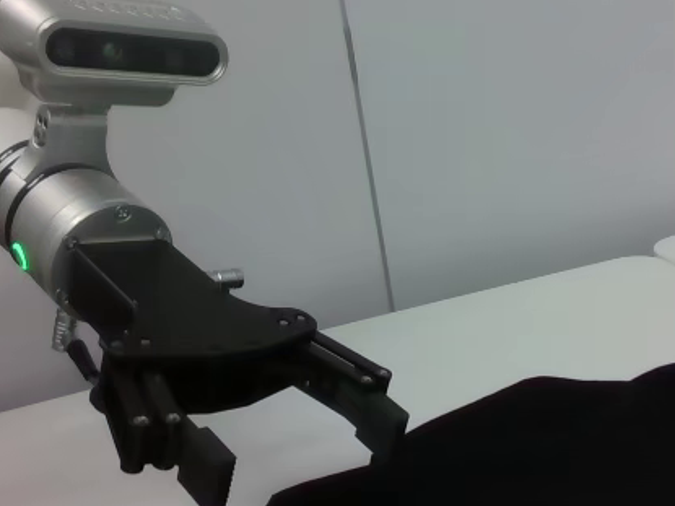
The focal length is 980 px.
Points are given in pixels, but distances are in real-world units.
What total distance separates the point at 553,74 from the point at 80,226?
19.43 inches

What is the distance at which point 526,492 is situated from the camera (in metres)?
0.510

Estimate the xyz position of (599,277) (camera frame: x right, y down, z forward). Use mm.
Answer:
(208, 19, 779)

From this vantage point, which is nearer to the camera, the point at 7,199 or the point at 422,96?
the point at 7,199

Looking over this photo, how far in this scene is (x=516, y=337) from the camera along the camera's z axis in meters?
0.703

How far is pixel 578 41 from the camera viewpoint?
31.83 inches

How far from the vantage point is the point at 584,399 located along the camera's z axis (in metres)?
0.589

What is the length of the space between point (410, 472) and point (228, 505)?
0.350 feet

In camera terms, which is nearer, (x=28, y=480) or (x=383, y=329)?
(x=28, y=480)

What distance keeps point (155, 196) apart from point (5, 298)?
0.458ft

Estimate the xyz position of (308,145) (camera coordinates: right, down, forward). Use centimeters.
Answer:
(-2.4, -8.8, 80.2)

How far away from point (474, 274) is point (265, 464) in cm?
32.3

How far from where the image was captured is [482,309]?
2.500 ft

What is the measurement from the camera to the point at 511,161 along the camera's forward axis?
0.833 metres

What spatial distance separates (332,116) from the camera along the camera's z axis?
797 mm

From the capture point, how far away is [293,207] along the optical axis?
0.816 meters

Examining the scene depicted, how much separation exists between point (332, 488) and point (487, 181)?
375 millimetres

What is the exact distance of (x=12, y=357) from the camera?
803mm

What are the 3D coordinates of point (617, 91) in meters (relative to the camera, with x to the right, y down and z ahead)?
(0.238, -0.137, 0.828)

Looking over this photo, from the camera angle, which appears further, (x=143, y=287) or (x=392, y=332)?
(x=392, y=332)

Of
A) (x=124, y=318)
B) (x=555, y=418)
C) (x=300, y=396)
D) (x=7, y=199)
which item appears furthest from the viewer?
(x=300, y=396)

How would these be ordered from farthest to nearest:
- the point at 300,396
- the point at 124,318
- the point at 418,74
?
the point at 418,74 > the point at 300,396 > the point at 124,318

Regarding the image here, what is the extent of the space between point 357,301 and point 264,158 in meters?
0.150
